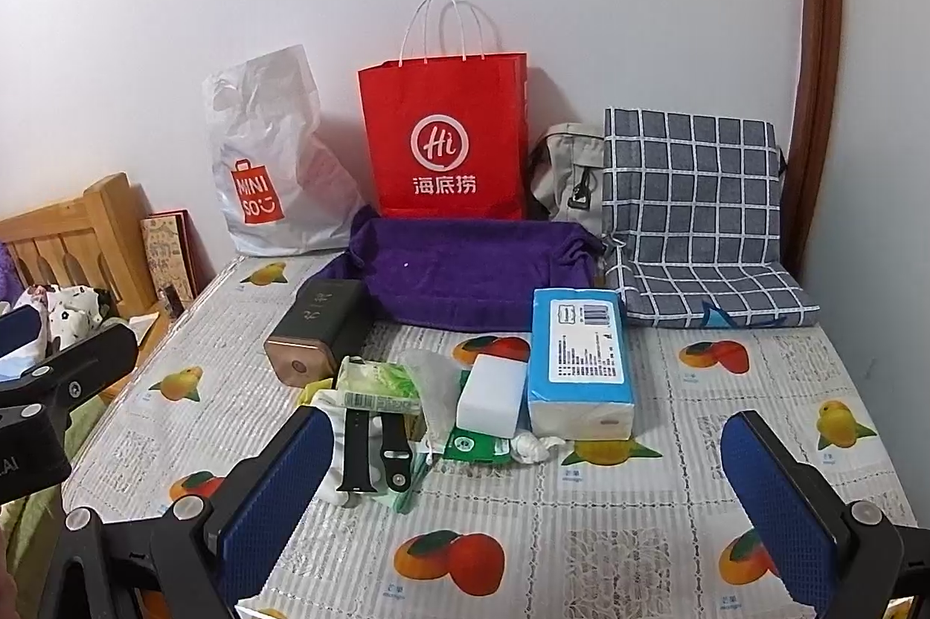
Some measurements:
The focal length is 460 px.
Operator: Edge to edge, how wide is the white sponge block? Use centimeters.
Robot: Roughly 5.2 centimeters.
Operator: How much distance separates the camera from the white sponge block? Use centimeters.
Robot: That's 37.8 centimeters.
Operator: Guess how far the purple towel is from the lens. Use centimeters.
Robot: It's about 61.8 centimeters away.
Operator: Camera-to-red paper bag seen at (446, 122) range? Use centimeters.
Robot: 61.2 centimeters, roughly.
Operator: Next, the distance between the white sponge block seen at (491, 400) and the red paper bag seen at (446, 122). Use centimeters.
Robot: Looks like 40.8 centimeters.
